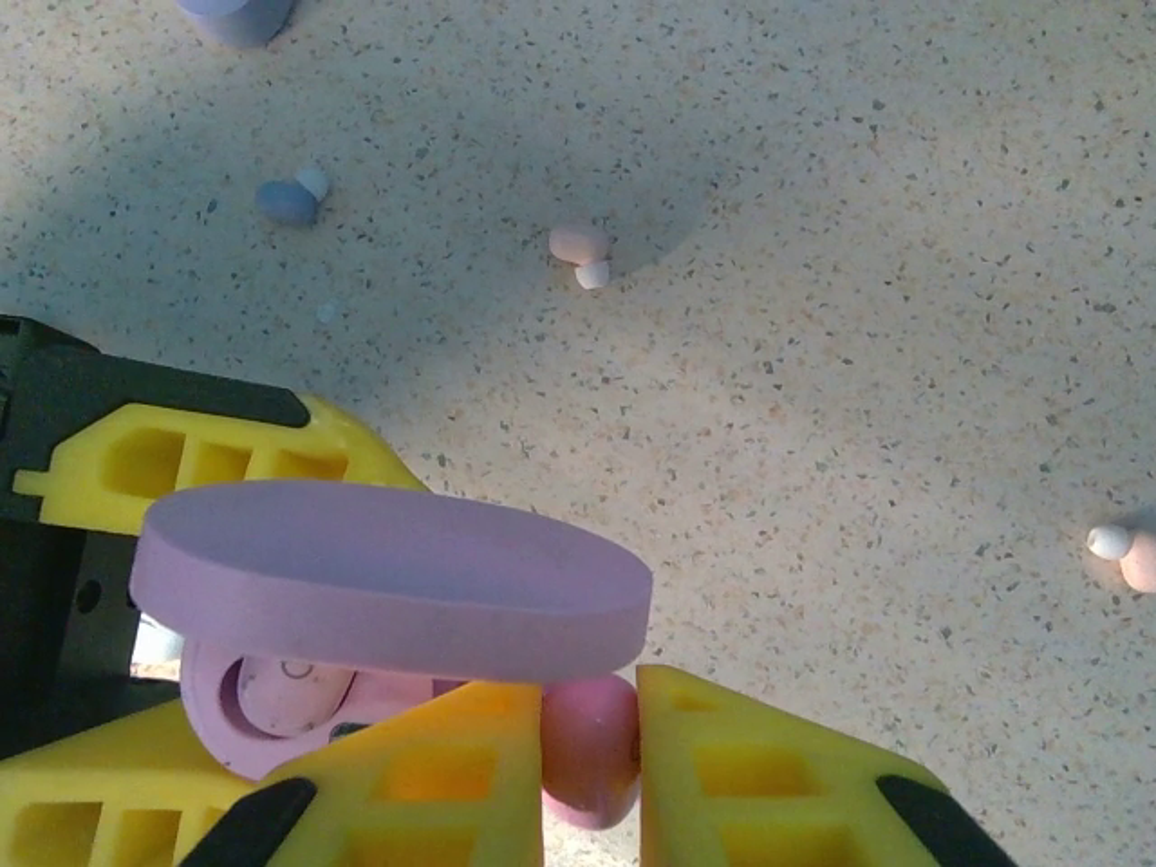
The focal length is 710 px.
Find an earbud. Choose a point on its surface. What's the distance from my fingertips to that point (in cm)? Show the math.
Where the fingertips would meet: at (591, 703), depth ≈ 9.3 cm
Earbud: at (286, 696), depth ≈ 9.5 cm
Ahead = object depth - fingertip depth = 9.5 - 9.3 = 0.2 cm
Right of the fingertips ≈ -4.1 cm
Down from the fingertips ≈ 0.0 cm
Straight-line distance = √(ahead² + right² + down²) = √(0.2² + (-4.1)² + 0.0²) = 4.1 cm
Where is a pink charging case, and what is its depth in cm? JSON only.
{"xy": [407, 587], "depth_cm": 6.7}
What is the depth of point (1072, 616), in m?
0.244
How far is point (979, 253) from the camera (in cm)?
25.3
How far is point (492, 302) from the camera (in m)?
0.264
